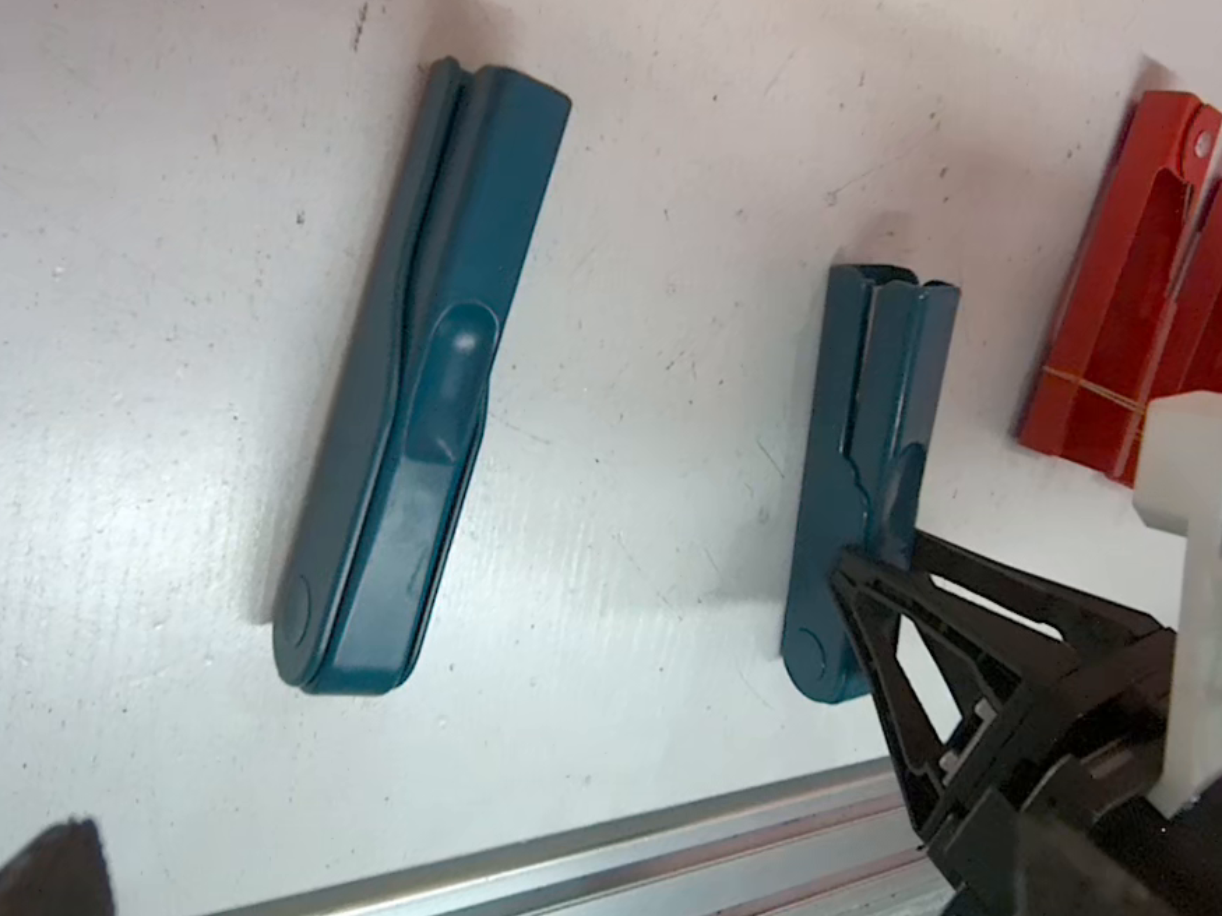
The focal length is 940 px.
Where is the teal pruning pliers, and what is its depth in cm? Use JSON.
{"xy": [873, 414], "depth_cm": 29.7}
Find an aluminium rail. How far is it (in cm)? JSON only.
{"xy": [510, 908], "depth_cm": 29.8}
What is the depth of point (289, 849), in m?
0.251
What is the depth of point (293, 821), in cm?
25.0
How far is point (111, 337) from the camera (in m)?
0.200
